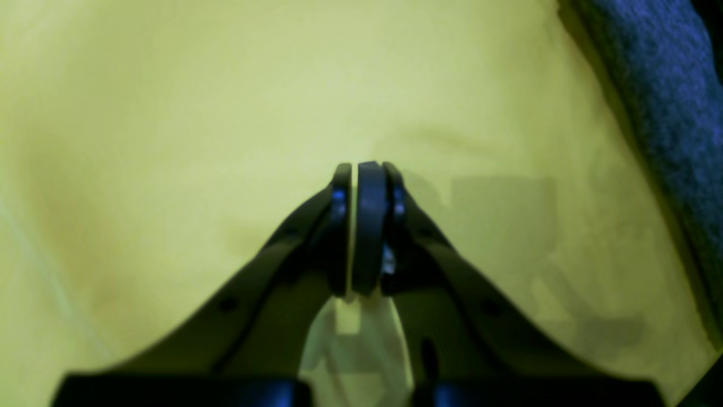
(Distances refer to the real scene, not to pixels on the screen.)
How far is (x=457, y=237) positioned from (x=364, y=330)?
59mm

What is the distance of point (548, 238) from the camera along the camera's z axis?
0.14 meters

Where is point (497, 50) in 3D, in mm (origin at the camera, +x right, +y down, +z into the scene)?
(61, -73, 142)

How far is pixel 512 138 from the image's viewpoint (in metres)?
0.14

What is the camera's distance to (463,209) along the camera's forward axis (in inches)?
5.52

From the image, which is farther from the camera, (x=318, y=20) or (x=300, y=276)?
(x=318, y=20)

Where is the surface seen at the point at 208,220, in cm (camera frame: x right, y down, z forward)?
(-6.9, 0.6, 13.3)

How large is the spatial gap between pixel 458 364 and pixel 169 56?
160mm

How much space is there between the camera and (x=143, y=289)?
0.13 metres

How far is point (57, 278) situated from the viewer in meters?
0.13

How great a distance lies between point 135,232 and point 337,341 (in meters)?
0.10

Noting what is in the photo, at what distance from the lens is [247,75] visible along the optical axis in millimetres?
135

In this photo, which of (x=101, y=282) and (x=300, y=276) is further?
(x=101, y=282)

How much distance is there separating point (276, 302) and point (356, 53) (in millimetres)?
115

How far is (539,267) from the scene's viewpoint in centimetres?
14.2

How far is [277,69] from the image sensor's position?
13.6 cm

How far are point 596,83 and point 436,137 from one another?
82mm

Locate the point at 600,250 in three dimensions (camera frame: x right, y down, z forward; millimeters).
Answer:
(110, 21, 144)

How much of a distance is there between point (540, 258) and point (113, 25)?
21.8 centimetres

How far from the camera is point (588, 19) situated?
5.38 inches
